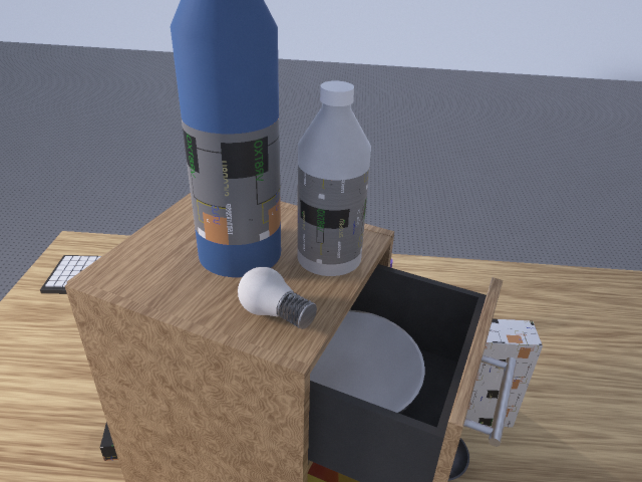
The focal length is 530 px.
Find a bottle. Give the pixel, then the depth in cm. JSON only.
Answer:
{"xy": [332, 185], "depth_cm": 49.0}

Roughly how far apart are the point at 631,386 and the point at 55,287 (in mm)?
1212

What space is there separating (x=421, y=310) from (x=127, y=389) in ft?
1.11

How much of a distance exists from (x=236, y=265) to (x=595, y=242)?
2541 millimetres

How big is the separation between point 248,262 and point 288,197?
237.6cm

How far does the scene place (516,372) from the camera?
2.809 ft

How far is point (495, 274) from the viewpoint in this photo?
130.1 cm

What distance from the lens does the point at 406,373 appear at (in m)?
0.60

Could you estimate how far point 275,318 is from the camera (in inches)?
19.51

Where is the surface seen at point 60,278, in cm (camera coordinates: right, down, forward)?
(-58.3, 8.4, 121.5)

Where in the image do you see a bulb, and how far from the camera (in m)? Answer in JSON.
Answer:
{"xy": [274, 297], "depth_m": 0.469}

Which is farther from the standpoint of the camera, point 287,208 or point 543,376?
point 543,376

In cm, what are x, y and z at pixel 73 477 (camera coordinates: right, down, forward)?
(-38.4, 36.7, 84.2)

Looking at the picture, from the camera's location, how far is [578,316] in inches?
46.50

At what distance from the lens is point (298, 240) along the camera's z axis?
55.5 centimetres

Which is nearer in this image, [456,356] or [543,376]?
[456,356]

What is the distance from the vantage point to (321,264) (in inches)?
21.39

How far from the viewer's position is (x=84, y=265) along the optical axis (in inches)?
49.53

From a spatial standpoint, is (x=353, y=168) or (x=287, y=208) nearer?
(x=353, y=168)
